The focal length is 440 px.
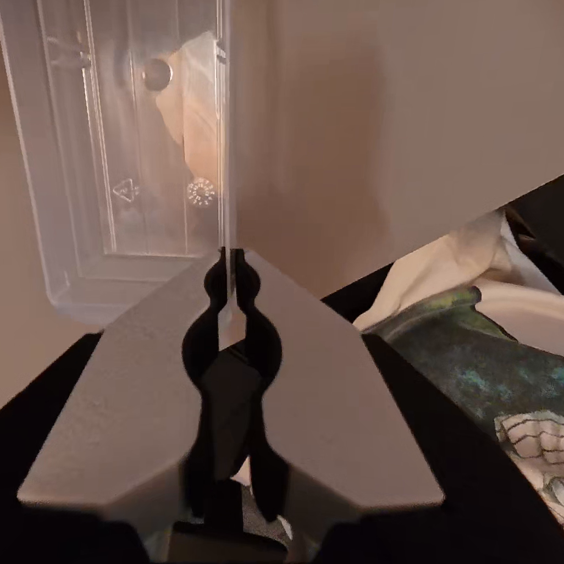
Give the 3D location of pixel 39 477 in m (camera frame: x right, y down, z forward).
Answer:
(-0.037, 0.030, 0.063)

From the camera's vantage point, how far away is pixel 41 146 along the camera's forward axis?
134mm

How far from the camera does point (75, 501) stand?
0.060m

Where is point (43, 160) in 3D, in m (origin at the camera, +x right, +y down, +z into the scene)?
(-0.077, -0.039, 0.135)

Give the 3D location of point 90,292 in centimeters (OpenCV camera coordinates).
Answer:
(-6.7, 0.4, 14.5)

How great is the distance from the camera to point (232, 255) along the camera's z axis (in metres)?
0.132

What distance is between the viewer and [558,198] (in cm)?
33.3

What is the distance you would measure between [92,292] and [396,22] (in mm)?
185

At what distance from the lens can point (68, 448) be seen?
0.067 meters

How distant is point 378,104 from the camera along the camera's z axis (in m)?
0.236

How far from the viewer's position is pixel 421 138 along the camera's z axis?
25.2 centimetres

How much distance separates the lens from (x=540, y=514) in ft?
0.218

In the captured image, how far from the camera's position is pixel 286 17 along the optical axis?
20.5 centimetres
